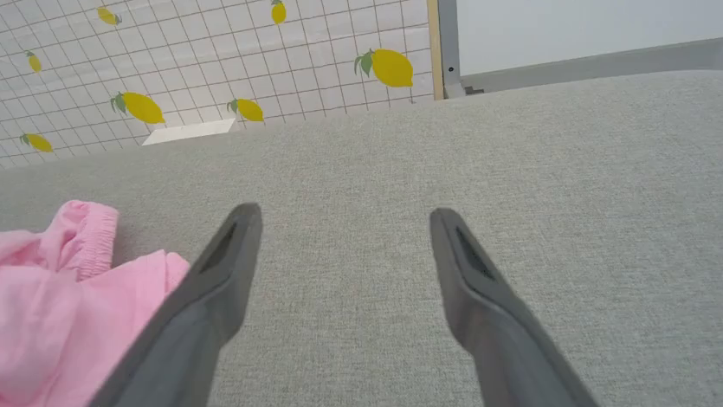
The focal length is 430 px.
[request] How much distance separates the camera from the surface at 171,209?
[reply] 13.1 inches
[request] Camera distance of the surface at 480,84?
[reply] 41.8 inches
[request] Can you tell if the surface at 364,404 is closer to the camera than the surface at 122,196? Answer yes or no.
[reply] yes
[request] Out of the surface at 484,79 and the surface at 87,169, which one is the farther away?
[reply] the surface at 484,79
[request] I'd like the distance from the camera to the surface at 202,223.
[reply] 12.2 inches
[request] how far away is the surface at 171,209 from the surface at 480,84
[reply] 35.6 inches
